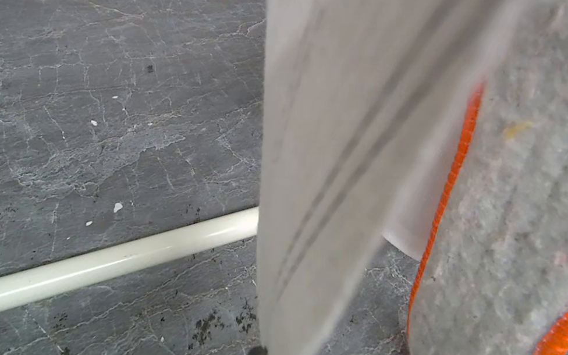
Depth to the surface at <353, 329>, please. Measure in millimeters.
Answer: 195 mm
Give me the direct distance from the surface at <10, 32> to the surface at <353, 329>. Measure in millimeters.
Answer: 327 mm
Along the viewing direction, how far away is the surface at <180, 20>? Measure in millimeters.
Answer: 343 mm
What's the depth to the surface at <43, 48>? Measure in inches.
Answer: 11.6 in
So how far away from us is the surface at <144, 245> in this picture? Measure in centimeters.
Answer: 18.0 cm
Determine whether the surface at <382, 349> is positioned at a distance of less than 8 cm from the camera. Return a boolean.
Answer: False
